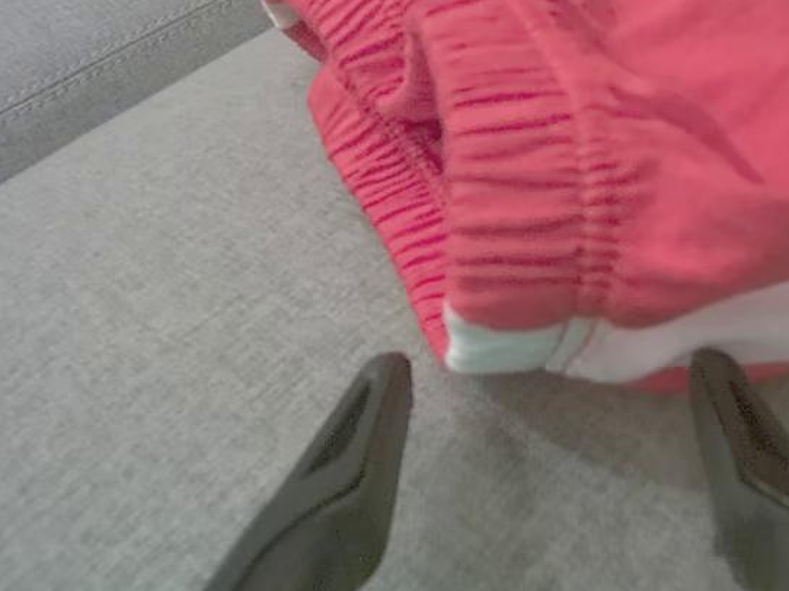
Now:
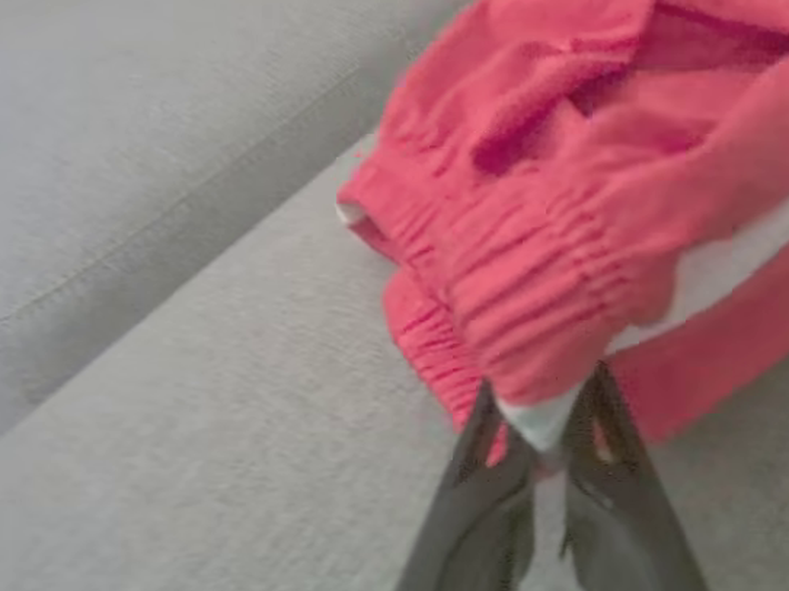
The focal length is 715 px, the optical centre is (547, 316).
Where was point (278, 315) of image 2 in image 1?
[122, 194]
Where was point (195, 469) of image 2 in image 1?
out of view
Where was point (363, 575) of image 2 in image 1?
[126, 545]
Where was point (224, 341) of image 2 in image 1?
[50, 219]
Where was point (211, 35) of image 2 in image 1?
out of view
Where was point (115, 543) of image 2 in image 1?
out of view
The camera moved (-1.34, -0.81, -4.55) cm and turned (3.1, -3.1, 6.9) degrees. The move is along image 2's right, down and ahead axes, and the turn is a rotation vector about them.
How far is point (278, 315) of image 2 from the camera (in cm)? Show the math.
Same point in image 1: (122, 194)
Lens distortion: small
With the camera's turn undone = (122, 194) rotated by (-3.1, 3.1, -6.9) degrees = (166, 284)
Parallax in x = 166 − 278 = -112 px
Pixels from centre = 166 − 547 = -381 px
Depth = (focal length × move right − pixels from centre × move ahead) / parallax = (715 × (-1.34) − (-381) × (-4.55)) / (-112) = (-958.1 − 1733.55) / (-112) = -2691.65 / (-112) = 24.0 cm
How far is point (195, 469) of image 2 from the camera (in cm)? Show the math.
Same point in image 1: out of view, so can't triangulate
Depth ≈ 19.3 cm
